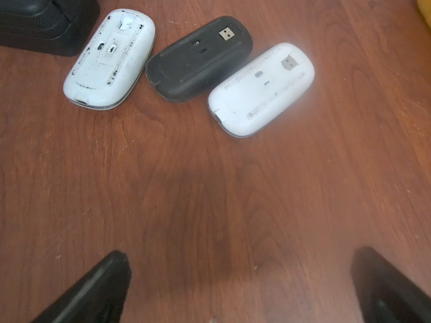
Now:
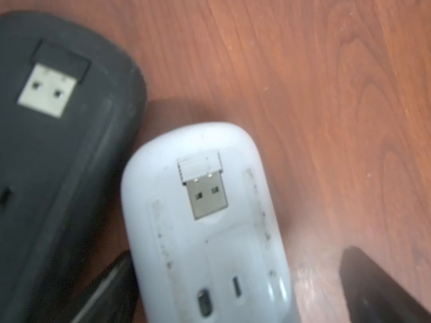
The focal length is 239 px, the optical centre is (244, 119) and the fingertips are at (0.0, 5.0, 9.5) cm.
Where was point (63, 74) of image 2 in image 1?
[231, 31]
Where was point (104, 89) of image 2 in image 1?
[241, 35]
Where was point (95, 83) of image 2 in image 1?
[238, 36]
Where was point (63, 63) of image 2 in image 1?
[234, 29]
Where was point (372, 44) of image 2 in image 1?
[344, 26]
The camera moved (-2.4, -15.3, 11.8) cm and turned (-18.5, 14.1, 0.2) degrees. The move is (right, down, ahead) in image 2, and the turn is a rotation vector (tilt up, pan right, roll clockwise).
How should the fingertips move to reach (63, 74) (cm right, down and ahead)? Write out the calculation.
Match in image 1: (231, 31)
Lens distortion: small, but non-square pixels can throw off triangulation
Depth ≈ 7.8 cm
Right of the camera = (x - centre x) × depth / focal length = (63 - 244) × 7.8 / 239 = -5.9 cm
Down from the camera = (y - centre y) × depth / focal length = (74 - 119) × 7.8 / 239 = -1.5 cm
Offset = (right, down, depth) - fingertips = (-5.9, -1.5, 7.8) - (0.0, 5.0, 9.5) = (-5.9, -6.5, -1.7) cm
Between the fingers? no
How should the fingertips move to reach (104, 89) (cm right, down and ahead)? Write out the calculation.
Match in image 1: (241, 35)
Lens distortion: small, but non-square pixels can throw off triangulation
Depth ≈ 8.0 cm
Right of the camera = (x - centre x) × depth / focal length = (104 - 244) × 8.0 / 239 = -4.7 cm
Down from the camera = (y - centre y) × depth / focal length = (89 - 119) × 8.0 / 239 = -1.0 cm
Offset = (right, down, depth) - fingertips = (-4.7, -1.0, 8.0) - (0.0, 5.0, 9.5) = (-4.7, -6.0, -1.5) cm
Between the fingers? no
